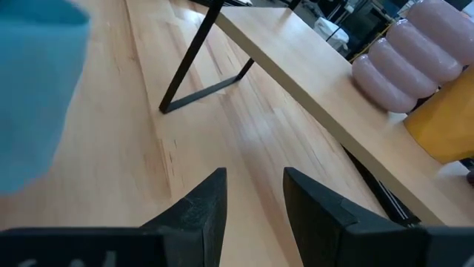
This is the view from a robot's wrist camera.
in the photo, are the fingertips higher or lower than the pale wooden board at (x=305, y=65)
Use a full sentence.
The fingertips are lower in the photo.

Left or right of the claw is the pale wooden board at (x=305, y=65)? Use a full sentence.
To line up with the pale wooden board at (x=305, y=65), the gripper must shift right.

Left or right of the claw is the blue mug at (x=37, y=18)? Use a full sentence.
To line up with the blue mug at (x=37, y=18), the gripper must shift left.

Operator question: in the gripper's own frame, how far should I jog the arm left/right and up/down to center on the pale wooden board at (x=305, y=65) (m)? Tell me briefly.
Move the gripper 0.061 metres right and 0.036 metres up.

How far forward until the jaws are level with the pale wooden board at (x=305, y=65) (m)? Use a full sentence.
Depth-wise, along the approach, the pale wooden board at (x=305, y=65) lies in front of the fingers by 0.159 metres.

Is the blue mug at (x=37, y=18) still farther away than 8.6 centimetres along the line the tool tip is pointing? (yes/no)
No

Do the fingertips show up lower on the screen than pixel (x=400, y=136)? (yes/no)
Yes.

